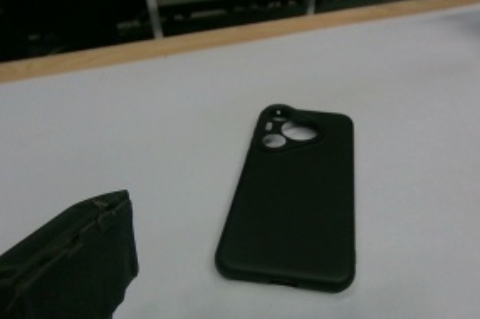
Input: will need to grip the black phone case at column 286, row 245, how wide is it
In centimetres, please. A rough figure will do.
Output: About 8 centimetres
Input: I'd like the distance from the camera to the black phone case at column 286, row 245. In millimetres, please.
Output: About 207 millimetres
